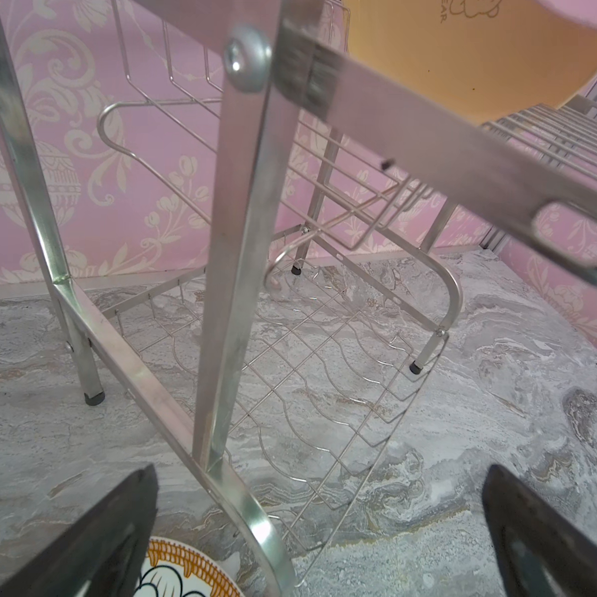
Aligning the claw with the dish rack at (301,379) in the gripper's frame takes 18 mm left and 184 mm down.
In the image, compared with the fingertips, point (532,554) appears lower.
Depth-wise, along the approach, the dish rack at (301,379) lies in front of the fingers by 259 mm.
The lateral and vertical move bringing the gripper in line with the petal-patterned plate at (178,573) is 98 mm left and 186 mm down.
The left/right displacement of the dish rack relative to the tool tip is 18 mm left.
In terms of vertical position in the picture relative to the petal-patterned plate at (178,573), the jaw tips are further up.
